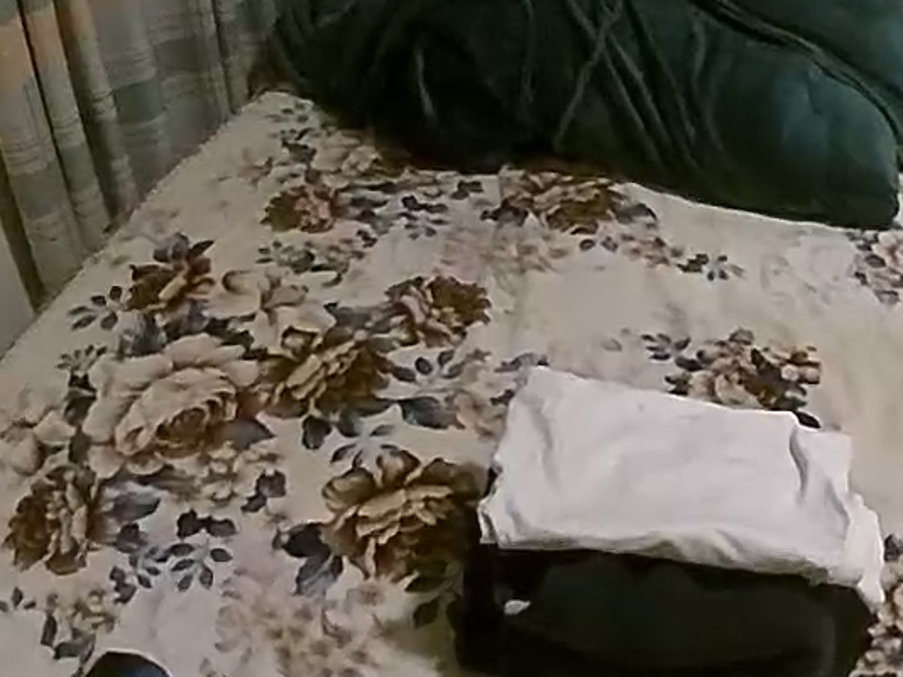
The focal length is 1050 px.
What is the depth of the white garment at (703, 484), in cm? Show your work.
Physical size: about 28.1 cm
Edges: (498, 453), (871, 511)
Size in the image = sqrt((871 - 498)^2 + (511 - 453)^2) = 377 px
Depth = focal length * physical size / size in the image = 1050 * 28.1 / 377 = 78.3 cm
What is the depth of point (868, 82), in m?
1.38
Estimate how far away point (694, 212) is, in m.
1.34
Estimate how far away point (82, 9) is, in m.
1.35
